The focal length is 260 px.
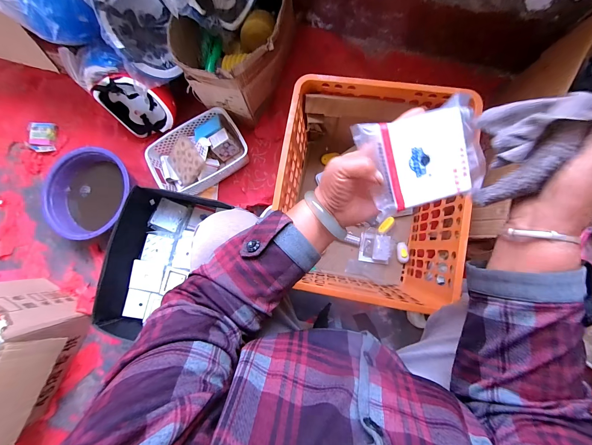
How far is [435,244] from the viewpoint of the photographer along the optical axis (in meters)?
0.614

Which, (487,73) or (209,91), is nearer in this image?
(209,91)

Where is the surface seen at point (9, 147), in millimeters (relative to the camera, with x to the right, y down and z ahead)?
(-1088, -283, 969)

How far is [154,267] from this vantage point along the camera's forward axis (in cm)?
78.8

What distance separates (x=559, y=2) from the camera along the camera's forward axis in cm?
61.7

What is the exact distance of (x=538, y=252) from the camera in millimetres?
248

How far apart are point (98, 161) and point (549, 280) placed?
3.879ft

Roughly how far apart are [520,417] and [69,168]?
3.877 feet

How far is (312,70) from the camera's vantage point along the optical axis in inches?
33.56

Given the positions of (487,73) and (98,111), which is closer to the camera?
(487,73)

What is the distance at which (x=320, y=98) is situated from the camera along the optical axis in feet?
2.003

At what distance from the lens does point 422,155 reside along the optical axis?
0.271 m

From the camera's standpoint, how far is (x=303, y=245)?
0.298m

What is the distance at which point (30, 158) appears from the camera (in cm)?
94.7

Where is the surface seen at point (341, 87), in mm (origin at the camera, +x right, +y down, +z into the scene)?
(103, -306, 579)

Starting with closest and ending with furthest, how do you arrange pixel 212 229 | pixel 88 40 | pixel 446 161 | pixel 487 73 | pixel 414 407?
pixel 414 407 < pixel 446 161 < pixel 212 229 < pixel 88 40 < pixel 487 73

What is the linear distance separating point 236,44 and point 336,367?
0.837 m

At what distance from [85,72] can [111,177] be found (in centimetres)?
35.8

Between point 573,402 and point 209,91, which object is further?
point 209,91

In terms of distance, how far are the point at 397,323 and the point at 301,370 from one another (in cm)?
61.2

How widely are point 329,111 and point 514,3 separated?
1.728ft

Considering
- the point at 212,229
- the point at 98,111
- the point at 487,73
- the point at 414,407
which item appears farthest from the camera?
the point at 98,111

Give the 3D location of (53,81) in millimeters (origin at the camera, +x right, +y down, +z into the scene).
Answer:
(-884, -514, 930)
